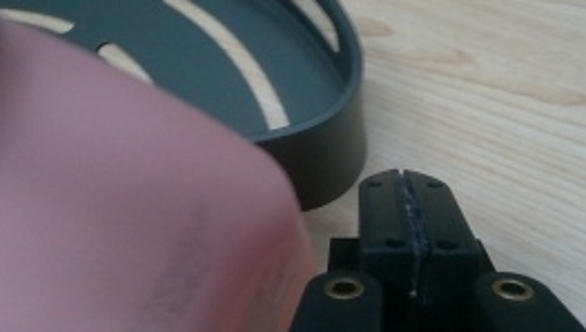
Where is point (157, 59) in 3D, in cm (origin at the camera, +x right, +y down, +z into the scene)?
(-5.6, -4.5, 21.6)

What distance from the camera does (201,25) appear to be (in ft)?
0.737

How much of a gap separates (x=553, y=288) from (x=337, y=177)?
2.93 inches

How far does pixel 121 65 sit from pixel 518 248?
0.570ft

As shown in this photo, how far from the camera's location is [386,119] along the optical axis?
0.181 meters

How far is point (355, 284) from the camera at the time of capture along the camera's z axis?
0.238ft

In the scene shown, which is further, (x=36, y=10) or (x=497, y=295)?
(x=36, y=10)

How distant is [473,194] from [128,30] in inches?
6.60

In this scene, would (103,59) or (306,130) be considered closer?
(306,130)

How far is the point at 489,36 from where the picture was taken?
0.197 meters

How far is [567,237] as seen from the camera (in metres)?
0.143

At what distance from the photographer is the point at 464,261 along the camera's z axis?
0.073 metres

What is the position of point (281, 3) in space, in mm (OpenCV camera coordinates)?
(-4, -71, 218)

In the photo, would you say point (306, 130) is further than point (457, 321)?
Yes

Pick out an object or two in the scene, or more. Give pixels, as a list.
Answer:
- pink bottle (59,293)

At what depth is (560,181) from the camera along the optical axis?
15.4 centimetres

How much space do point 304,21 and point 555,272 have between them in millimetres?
138

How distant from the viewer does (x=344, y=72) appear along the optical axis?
17.8 cm
